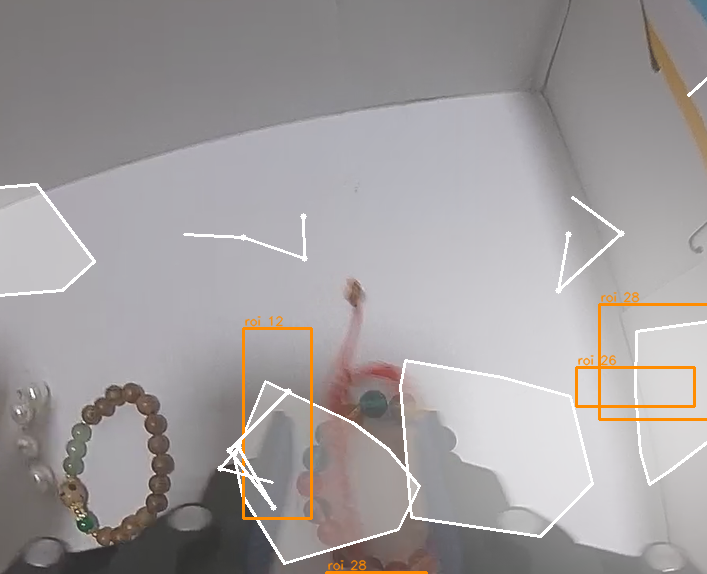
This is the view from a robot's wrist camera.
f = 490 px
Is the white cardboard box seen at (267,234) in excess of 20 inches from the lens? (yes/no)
no
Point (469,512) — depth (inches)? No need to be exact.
Close to 3 inches.
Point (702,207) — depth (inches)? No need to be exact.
It's 4 inches away.
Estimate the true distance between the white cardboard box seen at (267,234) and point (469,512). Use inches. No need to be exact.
About 6 inches, straight-line.
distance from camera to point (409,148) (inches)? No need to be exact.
8 inches.
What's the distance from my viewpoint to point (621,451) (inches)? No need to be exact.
It's roughly 6 inches from the lens.
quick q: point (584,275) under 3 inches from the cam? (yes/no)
no
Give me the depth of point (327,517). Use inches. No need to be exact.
The camera is 6 inches from point (327,517).
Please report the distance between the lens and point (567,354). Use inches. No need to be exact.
It's 7 inches away.
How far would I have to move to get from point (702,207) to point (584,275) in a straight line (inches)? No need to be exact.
It comes to 3 inches.
